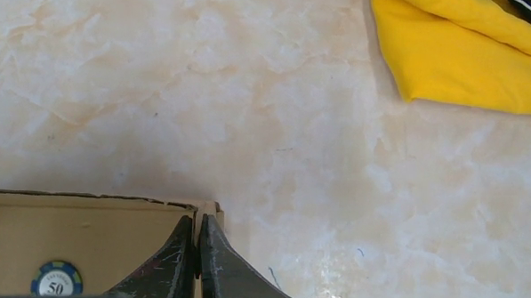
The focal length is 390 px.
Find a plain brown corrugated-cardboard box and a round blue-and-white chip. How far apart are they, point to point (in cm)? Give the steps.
Plain brown corrugated-cardboard box: at (11, 229), depth ~ 28.9 cm
Round blue-and-white chip: at (58, 281), depth ~ 28.2 cm
Difference across the image ~ 5.3 cm
Depth difference = 28.9 - 28.2 = 0.7 cm
Straight-line distance = sqrt(difference across the image**2 + depth difference**2) = sqrt(5.3**2 + 0.7**2) = 5.3 cm
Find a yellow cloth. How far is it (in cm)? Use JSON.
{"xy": [469, 57], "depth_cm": 26.6}
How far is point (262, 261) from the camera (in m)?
0.287
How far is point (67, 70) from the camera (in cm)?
31.6
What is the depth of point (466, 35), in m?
0.271
